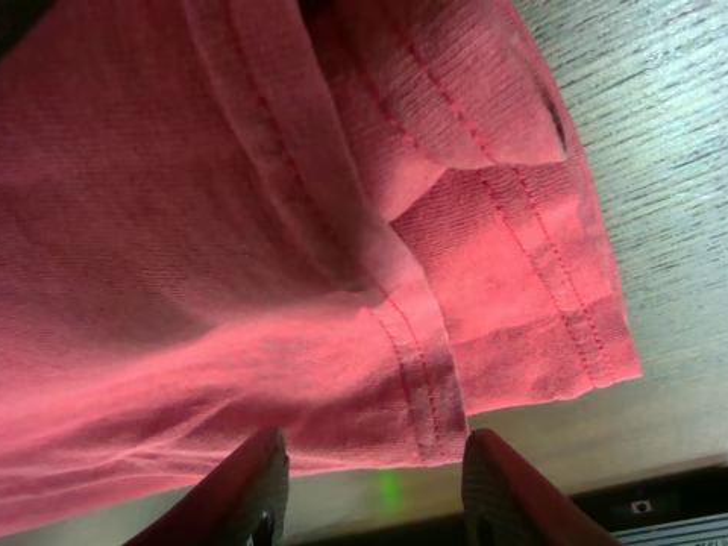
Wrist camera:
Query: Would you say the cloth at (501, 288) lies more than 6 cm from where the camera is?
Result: yes
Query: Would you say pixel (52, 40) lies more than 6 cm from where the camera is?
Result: yes
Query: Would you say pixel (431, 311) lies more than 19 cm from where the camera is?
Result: no
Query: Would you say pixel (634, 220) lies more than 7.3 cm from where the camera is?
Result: yes
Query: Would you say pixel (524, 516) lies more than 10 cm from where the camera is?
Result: no
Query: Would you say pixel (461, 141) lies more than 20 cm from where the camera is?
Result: no
